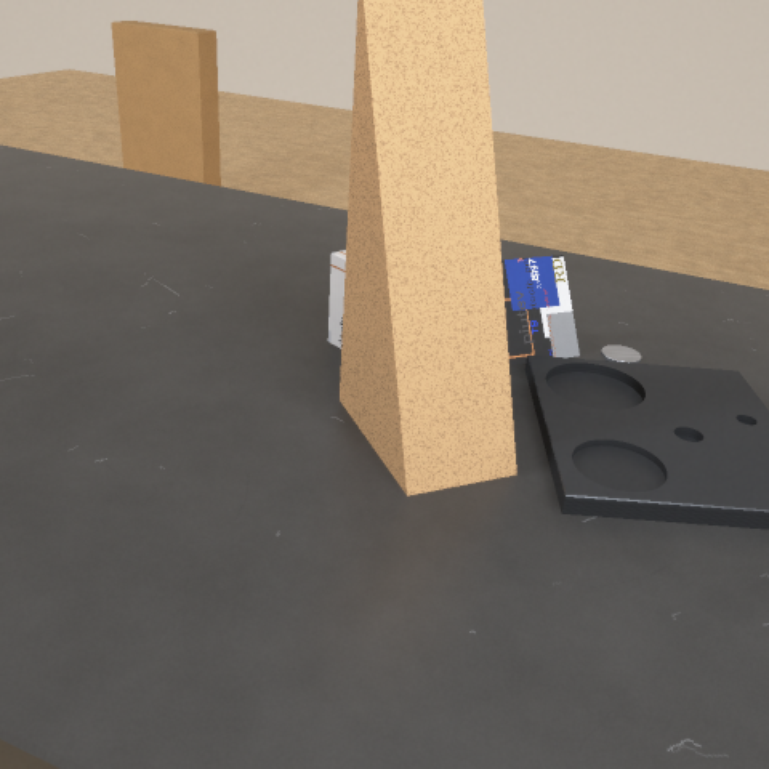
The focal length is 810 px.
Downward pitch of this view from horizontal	28 deg
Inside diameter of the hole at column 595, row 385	49 mm
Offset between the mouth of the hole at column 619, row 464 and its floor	3 mm
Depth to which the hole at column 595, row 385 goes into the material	5 mm
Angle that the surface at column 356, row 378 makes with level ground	90 deg
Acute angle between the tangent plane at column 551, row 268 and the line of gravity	33 deg
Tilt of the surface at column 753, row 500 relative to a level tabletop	1 deg
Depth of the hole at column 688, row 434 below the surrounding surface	5 mm
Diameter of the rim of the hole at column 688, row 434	13 mm
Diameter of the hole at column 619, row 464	40 mm
